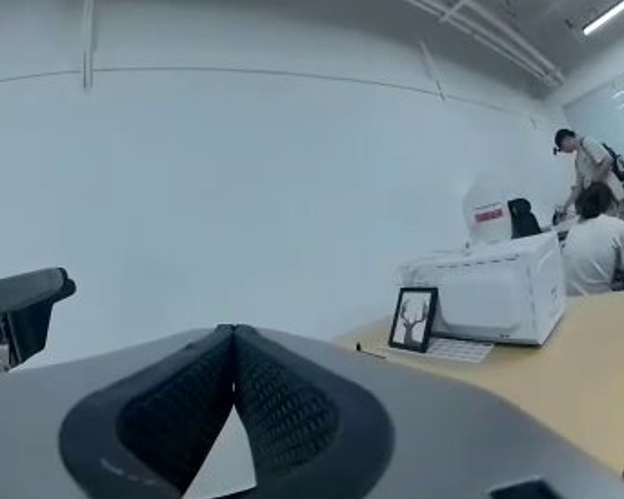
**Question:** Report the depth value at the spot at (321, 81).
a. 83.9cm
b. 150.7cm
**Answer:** b

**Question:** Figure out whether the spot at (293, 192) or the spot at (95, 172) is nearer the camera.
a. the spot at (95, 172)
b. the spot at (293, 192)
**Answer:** a

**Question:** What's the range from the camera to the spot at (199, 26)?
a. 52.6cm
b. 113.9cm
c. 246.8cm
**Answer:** b

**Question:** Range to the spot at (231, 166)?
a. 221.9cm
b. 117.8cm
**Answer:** b

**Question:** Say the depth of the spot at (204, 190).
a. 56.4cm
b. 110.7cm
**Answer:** b

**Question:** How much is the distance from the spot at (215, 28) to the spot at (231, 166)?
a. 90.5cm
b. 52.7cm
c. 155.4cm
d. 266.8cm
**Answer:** a

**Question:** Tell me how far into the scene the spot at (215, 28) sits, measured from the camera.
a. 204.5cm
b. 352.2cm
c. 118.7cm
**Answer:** c

